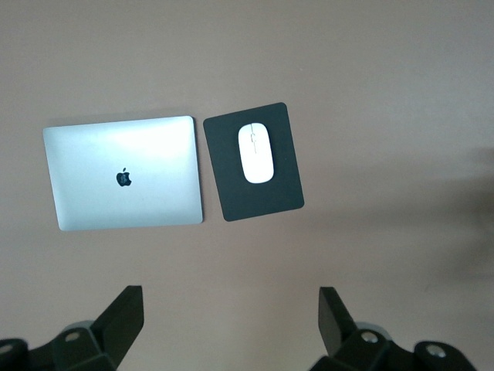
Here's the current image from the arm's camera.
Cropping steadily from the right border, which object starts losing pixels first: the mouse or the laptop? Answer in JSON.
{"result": "the mouse"}

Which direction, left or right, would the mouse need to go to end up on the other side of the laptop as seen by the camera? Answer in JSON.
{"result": "left"}

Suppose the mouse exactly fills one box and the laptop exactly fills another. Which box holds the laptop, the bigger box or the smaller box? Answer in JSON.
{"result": "the bigger box"}

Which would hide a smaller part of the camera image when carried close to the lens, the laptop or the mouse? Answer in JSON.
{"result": "the mouse"}

